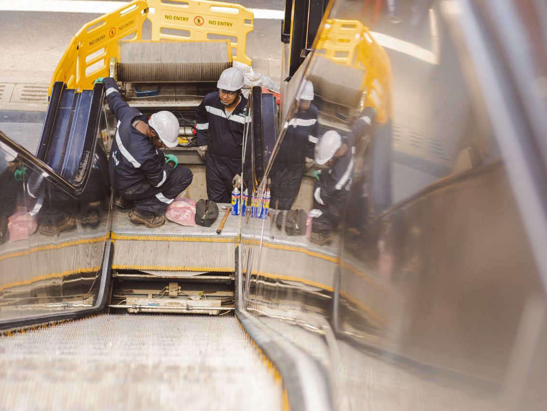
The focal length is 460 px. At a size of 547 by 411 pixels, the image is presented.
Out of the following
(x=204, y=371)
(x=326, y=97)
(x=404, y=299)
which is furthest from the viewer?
(x=326, y=97)

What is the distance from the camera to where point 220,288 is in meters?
4.25

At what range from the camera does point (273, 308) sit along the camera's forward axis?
7.96 ft

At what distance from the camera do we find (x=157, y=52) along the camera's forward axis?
17.4 ft

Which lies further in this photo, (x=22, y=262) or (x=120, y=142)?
(x=120, y=142)

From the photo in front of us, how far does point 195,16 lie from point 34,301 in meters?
5.11

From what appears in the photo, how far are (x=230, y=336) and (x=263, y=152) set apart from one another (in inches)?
84.8

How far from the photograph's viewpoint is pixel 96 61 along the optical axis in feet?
18.7

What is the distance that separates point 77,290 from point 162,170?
121cm

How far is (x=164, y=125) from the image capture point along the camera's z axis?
386cm

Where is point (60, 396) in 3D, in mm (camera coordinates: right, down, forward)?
(-542, 484, 1162)

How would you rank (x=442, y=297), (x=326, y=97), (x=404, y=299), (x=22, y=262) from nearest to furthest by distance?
(x=442, y=297) → (x=404, y=299) → (x=326, y=97) → (x=22, y=262)

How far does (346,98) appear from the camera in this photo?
1.65m

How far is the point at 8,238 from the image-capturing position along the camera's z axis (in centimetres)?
235

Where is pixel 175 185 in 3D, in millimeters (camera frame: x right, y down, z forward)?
(-913, -184, 4246)

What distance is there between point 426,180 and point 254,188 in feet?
10.2

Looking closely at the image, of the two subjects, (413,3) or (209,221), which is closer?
(413,3)

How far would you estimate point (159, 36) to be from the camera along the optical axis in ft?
21.9

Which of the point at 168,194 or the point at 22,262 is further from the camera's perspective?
the point at 168,194

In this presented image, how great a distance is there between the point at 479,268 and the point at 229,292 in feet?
12.0

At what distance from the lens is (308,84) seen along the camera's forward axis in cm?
215

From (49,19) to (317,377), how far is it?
911 centimetres

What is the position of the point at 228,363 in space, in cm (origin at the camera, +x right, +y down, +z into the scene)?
(-15, 52, 150)
